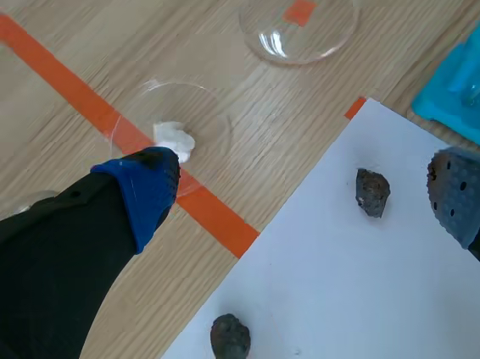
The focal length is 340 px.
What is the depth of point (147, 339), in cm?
19.9
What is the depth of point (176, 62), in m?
0.26
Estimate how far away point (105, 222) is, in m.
0.08
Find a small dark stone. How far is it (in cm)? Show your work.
Location: (371, 192)
Edges: (364, 212), (376, 173)
Apparent size = √((376 - 364)² + (212 - 173)²) = 41 px
Physical size ≈ 2.4 cm
Depth = focal length · physical size / apparent size = 340 · 2.4 / 41 = 19.9 cm
